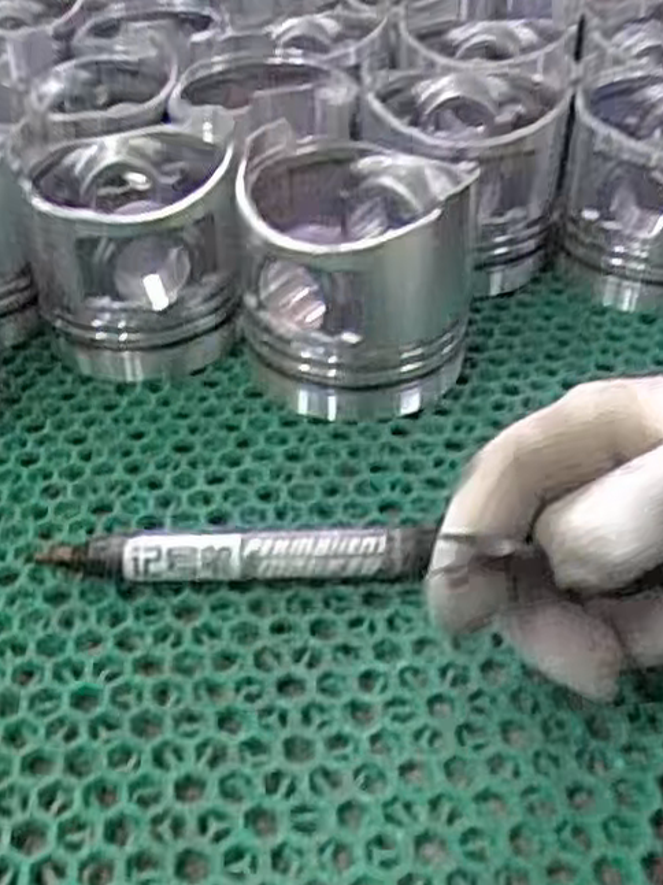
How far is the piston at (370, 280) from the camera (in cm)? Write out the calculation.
Edges: (356, 140), (356, 420)
Physical span across the view ≈ 11.1 cm
Span in the image = 420 - 140 = 280 px
Focal length ≈ 960 px
Depth = focal length * physical span / span in the image = 960 * 11.1 / 280 = 38.1 cm
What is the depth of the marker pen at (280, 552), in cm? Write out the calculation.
Edges: (35, 561), (521, 549)
Physical span across the view ≈ 15.6 cm
Span in the image = sqrt((521 - 35)^2 + (561 - 549)^2) = 486 px
Depth = focal length * physical span / span in the image = 960 * 15.6 / 486 = 30.8 cm
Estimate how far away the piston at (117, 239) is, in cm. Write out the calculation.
Edges: (134, 129), (134, 383)
Physical span across the view ≈ 10.8 cm
Span in the image = 383 - 129 = 254 px
Depth = focal length * physical span / span in the image = 960 * 10.8 / 254 = 40.8 cm
